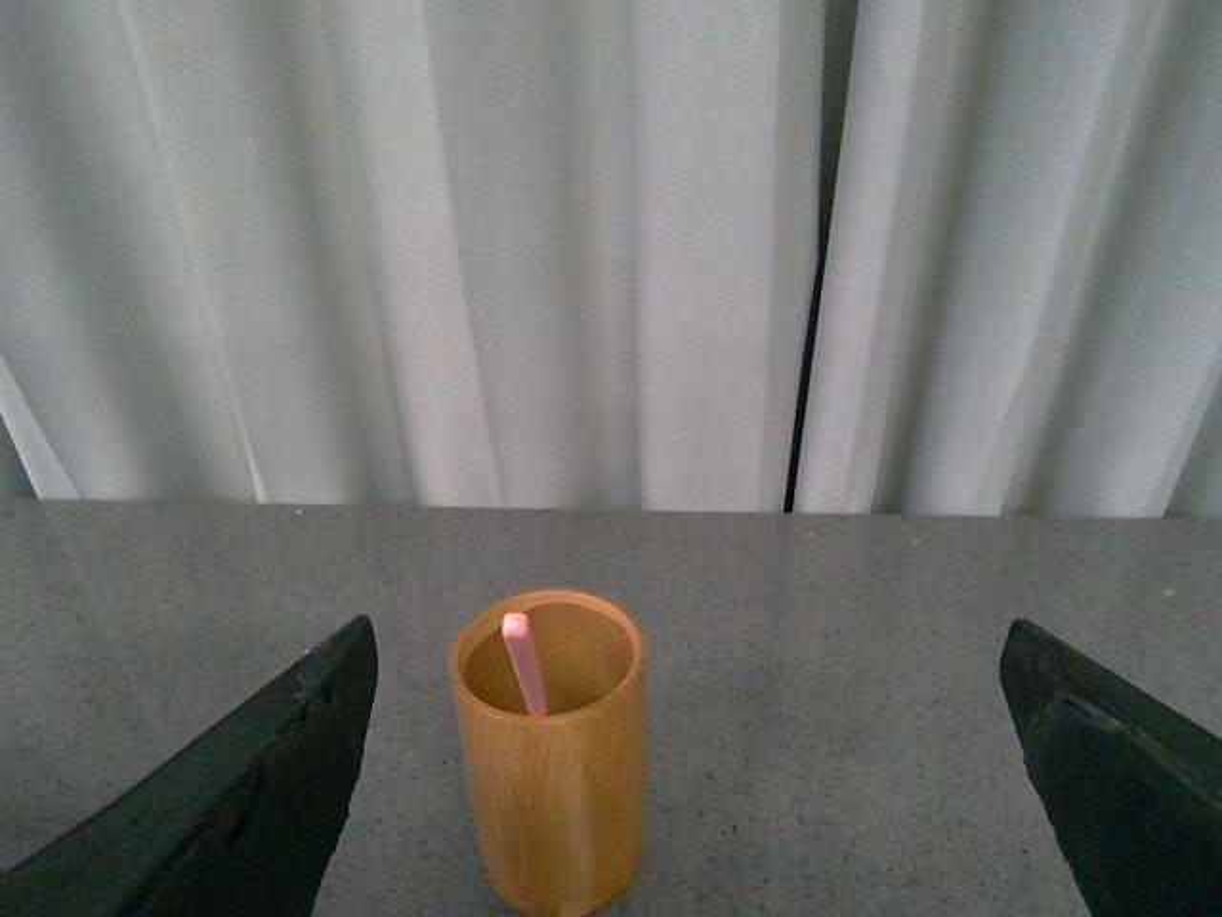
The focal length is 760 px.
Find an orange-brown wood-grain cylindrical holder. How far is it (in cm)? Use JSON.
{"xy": [558, 778], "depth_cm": 29.6}
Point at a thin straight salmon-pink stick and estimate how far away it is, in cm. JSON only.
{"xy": [516, 625], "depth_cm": 21.7}
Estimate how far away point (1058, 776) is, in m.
0.088
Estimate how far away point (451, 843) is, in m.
0.379
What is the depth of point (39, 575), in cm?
57.2
